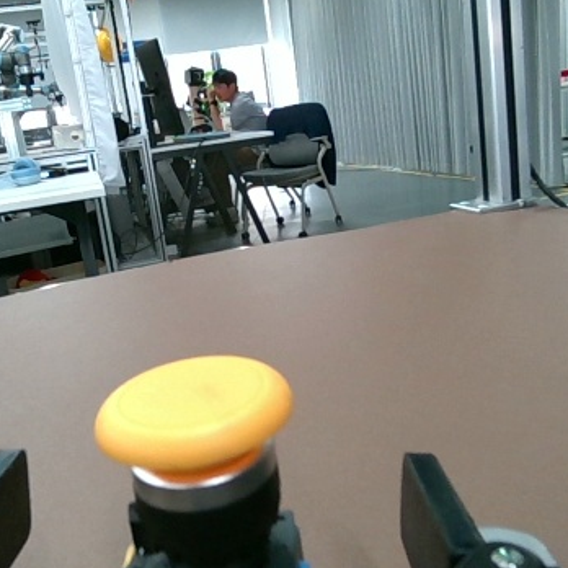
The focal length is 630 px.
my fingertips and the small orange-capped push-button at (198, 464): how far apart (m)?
0.070
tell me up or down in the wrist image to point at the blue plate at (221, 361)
no blue plate in this image
